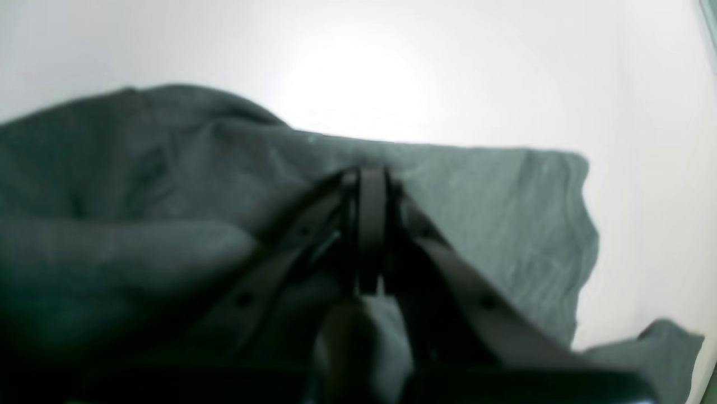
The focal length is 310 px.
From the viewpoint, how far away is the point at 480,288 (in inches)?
2.64

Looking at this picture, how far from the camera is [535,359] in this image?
51mm

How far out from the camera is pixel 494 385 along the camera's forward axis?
40 mm

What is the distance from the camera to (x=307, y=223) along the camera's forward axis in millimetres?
90

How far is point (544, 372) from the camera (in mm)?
41

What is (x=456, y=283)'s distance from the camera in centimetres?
6.8
